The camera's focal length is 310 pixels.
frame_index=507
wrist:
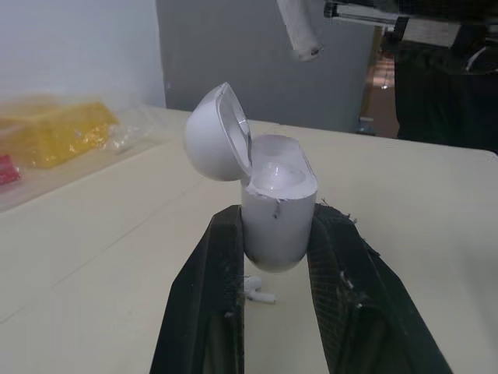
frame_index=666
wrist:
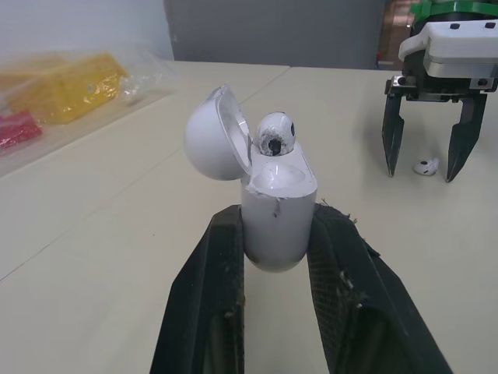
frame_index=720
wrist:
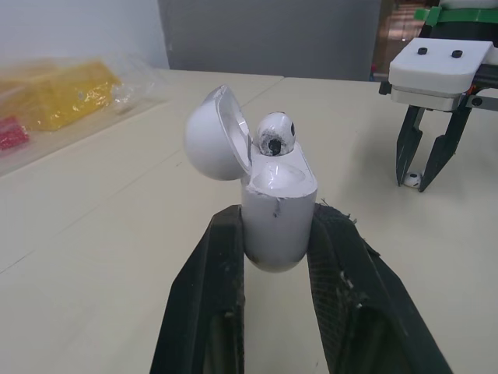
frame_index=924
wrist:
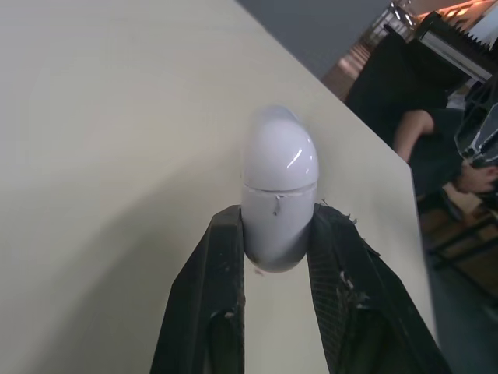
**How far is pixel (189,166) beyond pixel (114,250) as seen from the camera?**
Approximately 6.5 centimetres.

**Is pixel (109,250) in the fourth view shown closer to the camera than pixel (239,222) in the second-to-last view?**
No.

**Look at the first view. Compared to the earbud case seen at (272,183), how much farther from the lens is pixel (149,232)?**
Approximately 23.4 centimetres.

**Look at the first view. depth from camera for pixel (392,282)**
Approximately 6.4 centimetres.

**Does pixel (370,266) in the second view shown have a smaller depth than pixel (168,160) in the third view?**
Yes.

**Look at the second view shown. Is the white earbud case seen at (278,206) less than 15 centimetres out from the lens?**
Yes.

